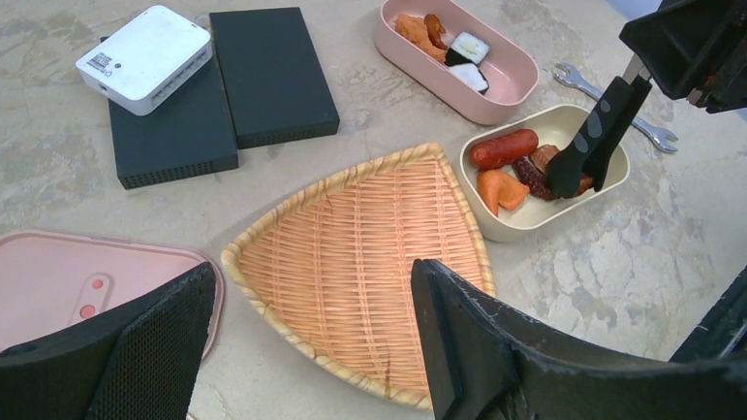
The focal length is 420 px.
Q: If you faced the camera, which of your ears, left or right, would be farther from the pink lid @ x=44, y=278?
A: left
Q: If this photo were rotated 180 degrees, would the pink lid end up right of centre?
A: yes
